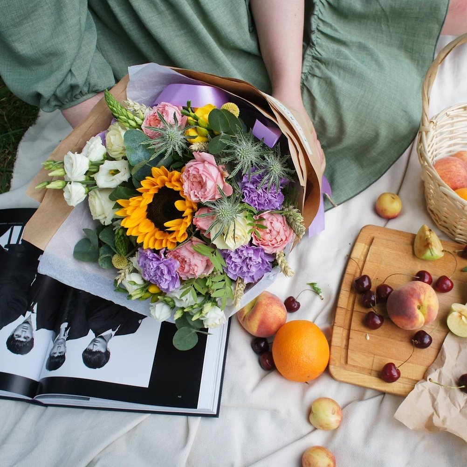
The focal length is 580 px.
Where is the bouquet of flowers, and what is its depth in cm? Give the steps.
Position in the image: (186, 203)
Edges: (109, 92), (242, 294)
Apparent size = √((242 − 109)² + (294 − 92)²) = 242 px
Real size ≈ 26.3 cm
Distance from the camera = focal length × real size ÷ apparent size = 580 × 26.3 ÷ 242 = 63.0 cm
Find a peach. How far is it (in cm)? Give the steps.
Position in the image: (413, 305)
Edges: (388, 313), (437, 297)
Apparent size = √((437 − 388)² + (313 − 297)²) = 52 px
Real size ≈ 7.3 cm
Distance from the camera = focal length × real size ÷ apparent size = 580 × 7.3 ÷ 52 = 81.4 cm
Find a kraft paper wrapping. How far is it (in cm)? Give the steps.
Position in the image: (145, 88)
Edges: (28, 241), (306, 117)
Apparent size = √((306 − 28)² + (241 − 117)²) = 304 px
Real size ≈ 36.1 cm
Distance from the camera = focal length × real size ÷ apparent size = 580 × 36.1 ÷ 304 = 68.9 cm
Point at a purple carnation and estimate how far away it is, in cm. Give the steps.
Position in the image: (247, 263)
Edges: (225, 262), (271, 263)
Apparent size = √((271 − 225)² + (263 − 262)²) = 46 px
Real size ≈ 5.0 cm
Distance from the camera = focal length × real size ÷ apparent size = 580 × 5.0 ÷ 46 = 63.0 cm
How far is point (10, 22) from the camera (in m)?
0.701
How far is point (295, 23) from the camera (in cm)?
81.0
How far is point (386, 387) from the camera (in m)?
0.828
